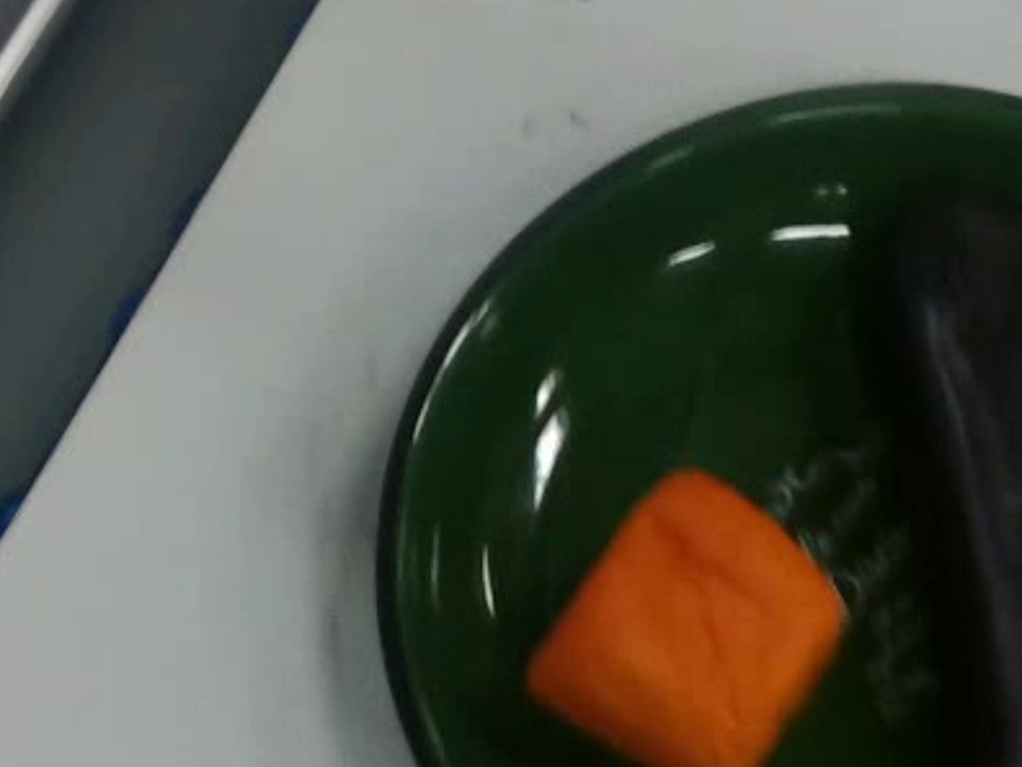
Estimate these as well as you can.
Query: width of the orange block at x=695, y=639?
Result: 50 millimetres.
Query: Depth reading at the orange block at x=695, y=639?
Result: 312 millimetres.
